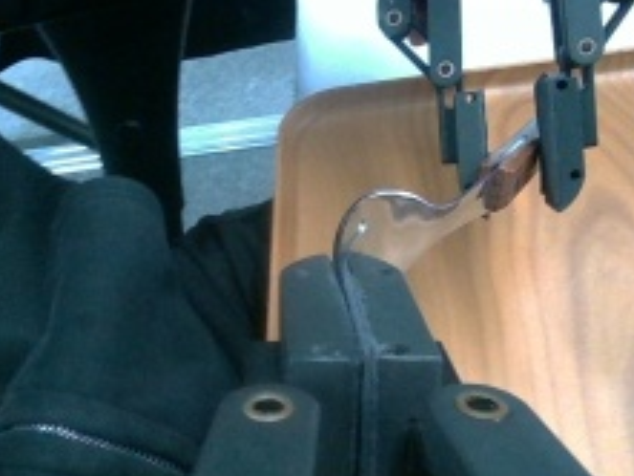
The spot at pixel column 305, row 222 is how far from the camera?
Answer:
0.303 metres
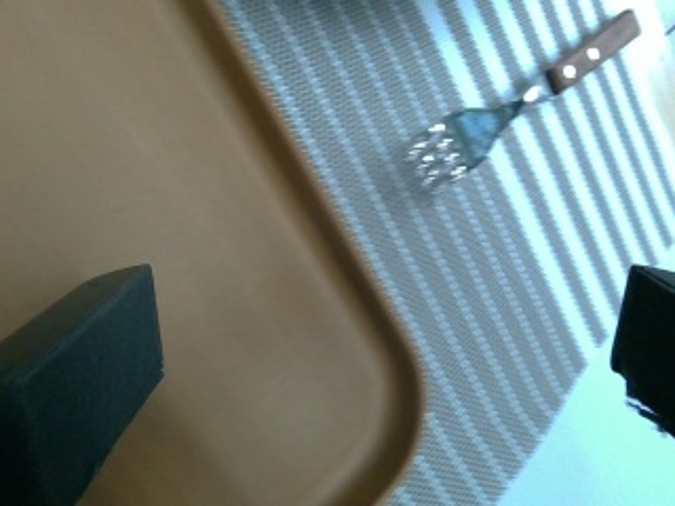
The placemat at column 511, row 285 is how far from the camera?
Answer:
0.196 metres
